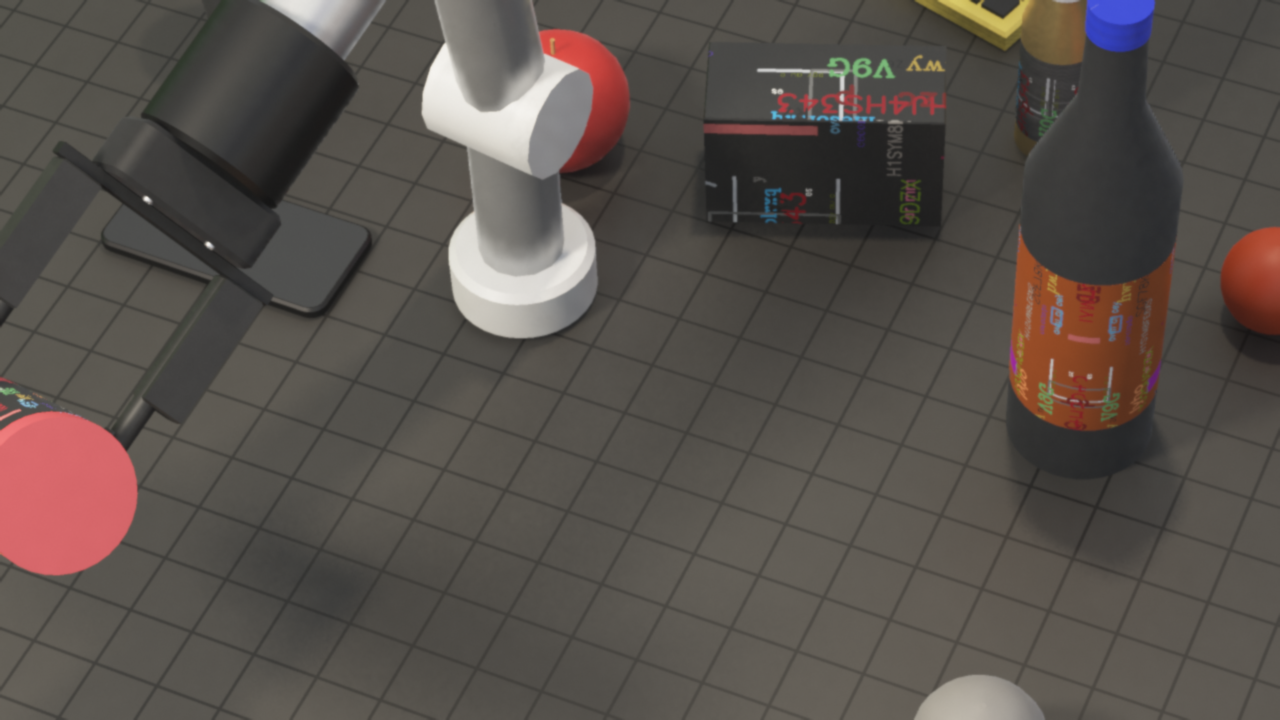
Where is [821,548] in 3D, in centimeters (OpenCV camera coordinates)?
(9.2, 9.6, 169.3)

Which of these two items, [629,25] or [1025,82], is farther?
[629,25]

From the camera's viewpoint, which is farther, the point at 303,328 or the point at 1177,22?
the point at 1177,22

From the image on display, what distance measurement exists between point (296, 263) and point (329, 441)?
12.2 centimetres

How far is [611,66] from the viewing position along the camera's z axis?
1.836 metres

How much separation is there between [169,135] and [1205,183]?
668 millimetres

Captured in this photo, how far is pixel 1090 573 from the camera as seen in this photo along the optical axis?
1677 millimetres

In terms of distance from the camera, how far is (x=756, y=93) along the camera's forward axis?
1.791 m

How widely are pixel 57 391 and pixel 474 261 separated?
0.764ft

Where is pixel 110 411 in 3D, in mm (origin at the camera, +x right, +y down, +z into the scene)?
(-281, 27, 1770)

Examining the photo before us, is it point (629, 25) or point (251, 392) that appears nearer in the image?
point (251, 392)

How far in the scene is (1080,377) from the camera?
165.5 cm

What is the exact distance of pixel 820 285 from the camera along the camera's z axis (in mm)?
1809

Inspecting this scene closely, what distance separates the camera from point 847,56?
5.927ft

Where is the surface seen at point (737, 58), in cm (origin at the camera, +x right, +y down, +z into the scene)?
(5.3, -16.3, 180.9)

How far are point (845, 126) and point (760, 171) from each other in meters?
0.058

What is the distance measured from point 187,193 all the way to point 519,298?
36.8cm

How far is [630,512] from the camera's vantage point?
1.713 m

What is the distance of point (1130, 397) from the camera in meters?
1.674

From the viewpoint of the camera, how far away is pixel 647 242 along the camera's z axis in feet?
6.017

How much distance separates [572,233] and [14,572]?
1.132 feet
